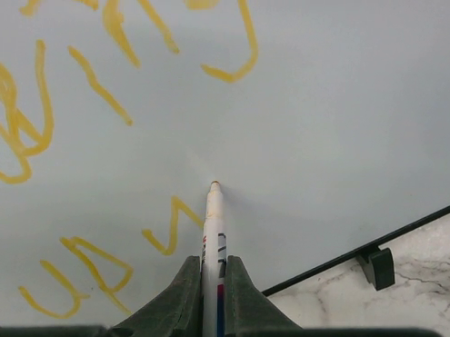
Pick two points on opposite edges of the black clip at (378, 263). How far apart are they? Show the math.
Physical span ≈ 2.8 cm
Endpoints: (370, 247), (389, 285)
Span in pixels = √((389 − 370)² + (285 − 247)²) = 42 px
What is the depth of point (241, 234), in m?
0.204
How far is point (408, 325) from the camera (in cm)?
23.9
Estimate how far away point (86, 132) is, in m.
0.158
